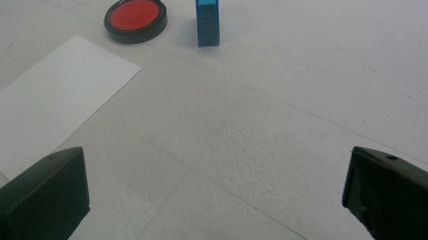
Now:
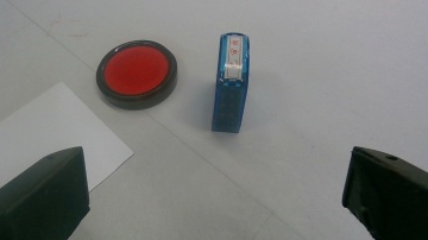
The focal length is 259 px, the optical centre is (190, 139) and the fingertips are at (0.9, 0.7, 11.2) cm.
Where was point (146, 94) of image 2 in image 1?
[145, 28]
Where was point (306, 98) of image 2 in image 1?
[268, 17]
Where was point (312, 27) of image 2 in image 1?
out of view
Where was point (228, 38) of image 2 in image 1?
out of view
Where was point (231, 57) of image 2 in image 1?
out of view
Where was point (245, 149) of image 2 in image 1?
[225, 53]
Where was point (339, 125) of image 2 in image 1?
[295, 30]
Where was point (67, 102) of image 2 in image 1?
[83, 46]
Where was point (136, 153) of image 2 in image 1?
[142, 68]
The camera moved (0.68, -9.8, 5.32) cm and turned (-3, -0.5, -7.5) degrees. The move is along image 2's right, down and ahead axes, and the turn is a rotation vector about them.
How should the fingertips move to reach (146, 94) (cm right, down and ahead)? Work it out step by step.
Match in image 1: (145, 28)
Lens distortion: small
With the camera's turn undone = (145, 28) rotated by (3, 0.5, 7.5) degrees = (162, 7)
Disparity in y = 7 - 94 = -87 px
Pixels from centre = 7 - 139 = -132 px
Depth = (focal length · move down - pixels from centre · move ahead) / disparity = (259 · (-9.8) - (-132) · 5.32) / (-87) = (-2538.2 - (-702.24)) / (-87) = -1835.96 / (-87) = 21.1 cm
Right of the camera = (x - centre x) · depth / focal length = (146 - 190) · 21.1 / 259 = -3.6 cm
Down from the camera = (y - centre y) · depth / focal length = (94 - 139) · 21.1 / 259 = -3.7 cm
Offset = (right, down, depth) - fingertips = (-3.6, -3.7, 21.1) - (0.9, 0.7, 11.2) = (-4.5, -4.4, 9.9) cm
Between the fingers? no
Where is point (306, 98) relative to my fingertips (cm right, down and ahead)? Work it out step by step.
Match in image 1: (268, 17)
Lens distortion: small
With the camera's turn undone = (268, 17) rotated by (3, 0.5, 7.5) degrees = (289, 11)
Disparity in y = 11 - 98 = -87 px
Pixels from centre = 11 - 139 = -128 px
Depth = (focal length · move down - pixels from centre · move ahead) / disparity = (259 · (-9.8) - (-128) · 5.32) / (-87) = (-2538.2 - (-680.96)) / (-87) = -1857.24 / (-87) = 21.3 cm
Right of the camera = (x - centre x) · depth / focal length = (306 - 190) · 21.3 / 259 = 9.5 cm
Down from the camera = (y - centre y) · depth / focal length = (98 - 139) · 21.3 / 259 = -3.4 cm
Offset = (right, down, depth) - fingertips = (9.5, -3.4, 21.3) - (0.9, 0.7, 11.2) = (8.6, -4.1, 10.1) cm
Between the fingers? no
